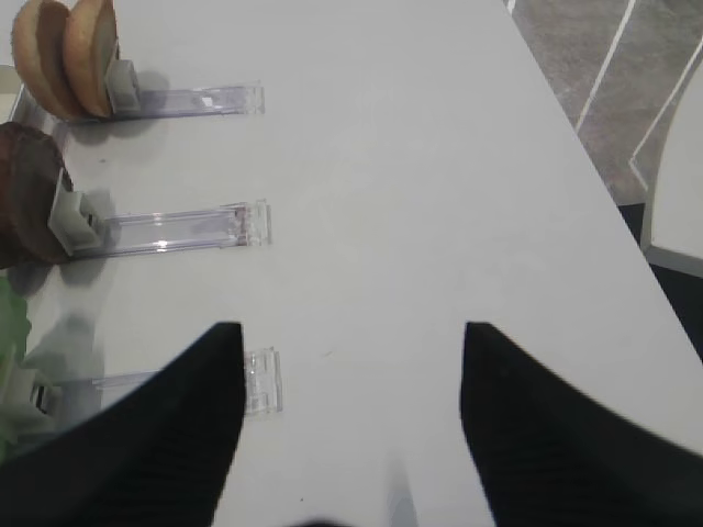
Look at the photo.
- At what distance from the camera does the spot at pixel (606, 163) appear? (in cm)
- The spot at pixel (606, 163) sits about 146.2 cm away.
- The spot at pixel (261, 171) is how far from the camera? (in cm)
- 43.9 cm from the camera.
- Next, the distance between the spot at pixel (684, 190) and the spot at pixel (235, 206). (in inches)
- Around 16.6 in.
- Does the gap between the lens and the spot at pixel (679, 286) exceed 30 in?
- no
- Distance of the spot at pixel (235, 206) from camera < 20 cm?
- no
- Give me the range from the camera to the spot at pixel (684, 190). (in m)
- Its depth is about 0.519 m.
